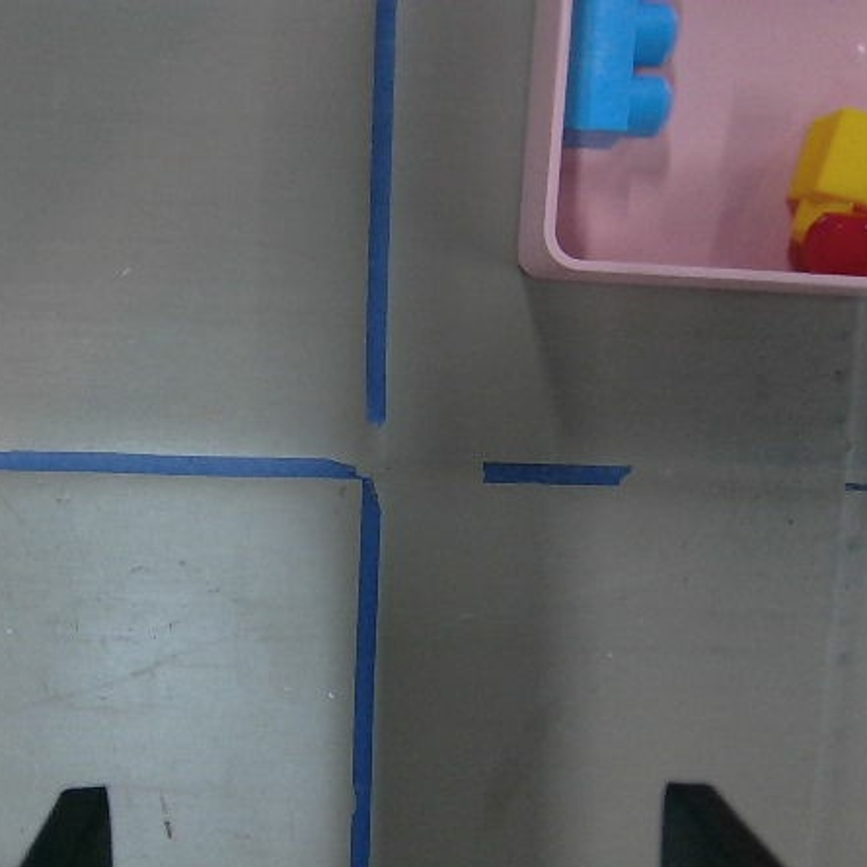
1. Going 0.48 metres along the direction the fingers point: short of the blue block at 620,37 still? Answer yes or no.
no
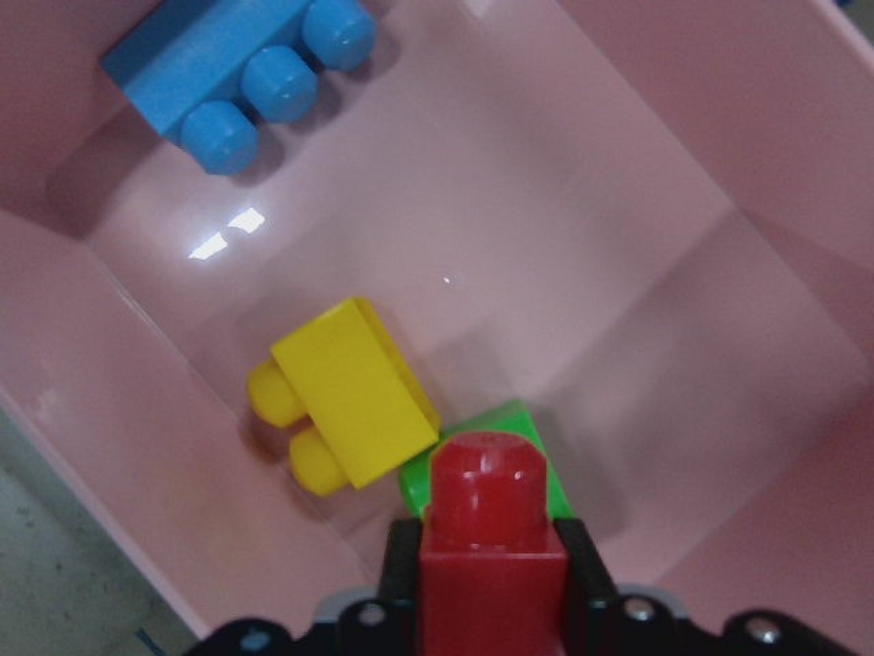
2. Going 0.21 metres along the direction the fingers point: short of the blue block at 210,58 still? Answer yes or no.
no
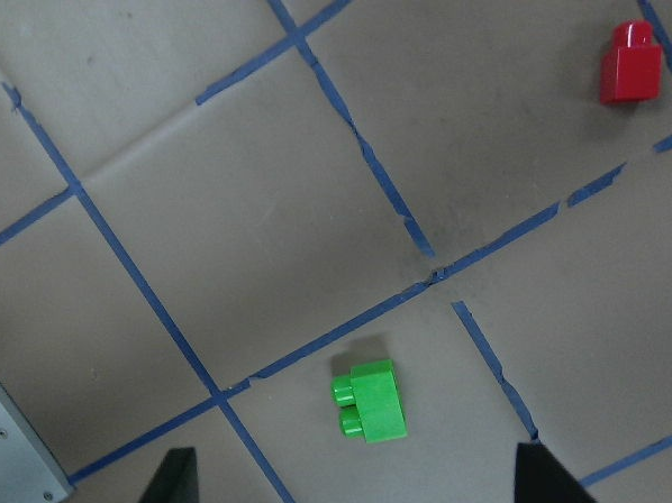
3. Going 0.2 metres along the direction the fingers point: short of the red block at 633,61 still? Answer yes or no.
yes
